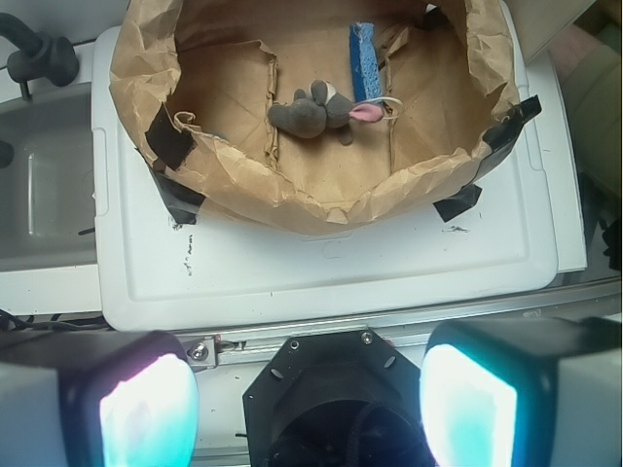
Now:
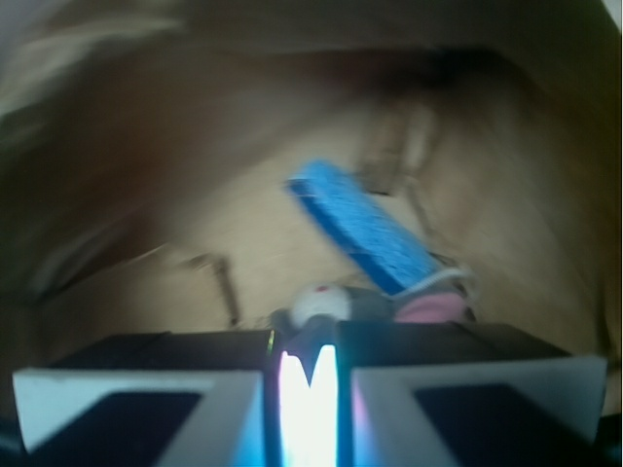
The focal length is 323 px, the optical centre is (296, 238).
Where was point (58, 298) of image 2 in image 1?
[184, 51]
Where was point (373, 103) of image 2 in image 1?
[386, 23]
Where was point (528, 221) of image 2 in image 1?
[435, 108]
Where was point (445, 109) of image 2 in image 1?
[419, 40]
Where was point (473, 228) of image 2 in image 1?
[408, 100]
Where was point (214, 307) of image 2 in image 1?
[267, 86]
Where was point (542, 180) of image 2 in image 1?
[450, 91]
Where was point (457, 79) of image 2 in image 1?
[430, 27]
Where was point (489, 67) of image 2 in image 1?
[445, 25]
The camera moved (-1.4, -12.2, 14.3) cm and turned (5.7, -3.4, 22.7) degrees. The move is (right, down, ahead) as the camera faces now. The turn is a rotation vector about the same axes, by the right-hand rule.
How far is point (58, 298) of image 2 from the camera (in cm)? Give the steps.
Same point in image 1: (184, 51)
Lens distortion: too large to triangulate
Estimated depth ≈ 15.7 cm
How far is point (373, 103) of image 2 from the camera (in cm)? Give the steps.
Same point in image 1: (386, 23)
Lens distortion: too large to triangulate
Estimated depth ≈ 15.1 cm
